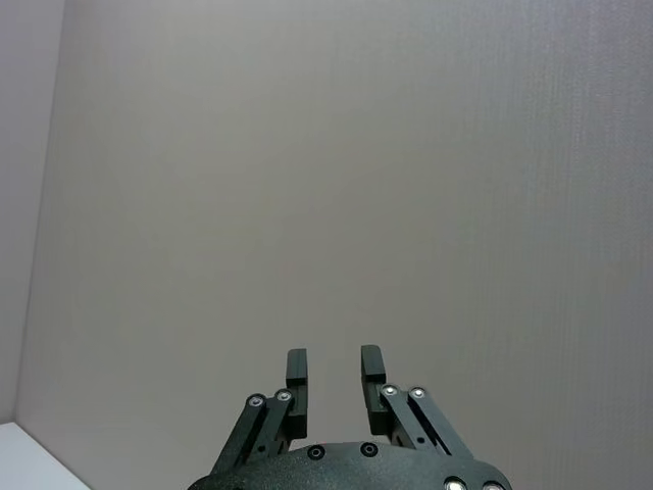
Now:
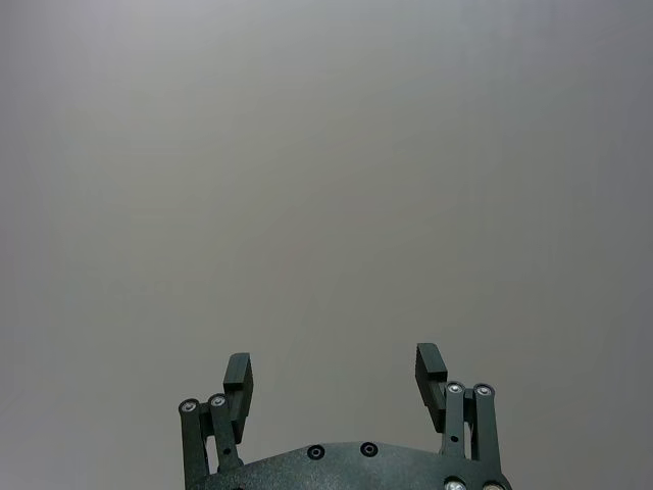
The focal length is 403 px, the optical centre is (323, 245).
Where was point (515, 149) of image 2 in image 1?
out of view
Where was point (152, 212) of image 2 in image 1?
[231, 175]
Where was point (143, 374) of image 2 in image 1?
[221, 351]
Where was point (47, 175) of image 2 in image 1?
[119, 145]
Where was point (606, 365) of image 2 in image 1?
out of view
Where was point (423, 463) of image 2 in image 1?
on the gripper
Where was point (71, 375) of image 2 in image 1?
[144, 351]
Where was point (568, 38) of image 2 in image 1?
out of view
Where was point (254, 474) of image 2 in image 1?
on the gripper
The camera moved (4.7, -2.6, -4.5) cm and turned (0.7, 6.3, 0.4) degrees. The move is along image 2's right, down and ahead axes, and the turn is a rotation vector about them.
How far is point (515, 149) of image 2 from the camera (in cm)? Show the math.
In image 1: out of view, so can't triangulate
Depth by eye ~ 31.3 cm
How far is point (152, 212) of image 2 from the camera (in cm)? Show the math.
In image 1: (231, 175)
Lens distortion: small
With the camera's turn undone = (231, 175) rotated by (-0.7, -6.3, -0.4) degrees = (183, 179)
Parallax in y = 179 - 212 = -33 px
Pixels from centre = 179 - 245 = -66 px
Depth = (focal length * move down - pixels from centre * move ahead) / parallax = (403 * (-2.6) - (-66) * (-4.5)) / (-33) = (-1047.8 - 297) / (-33) = -1344.8 / (-33) = 40.8 cm
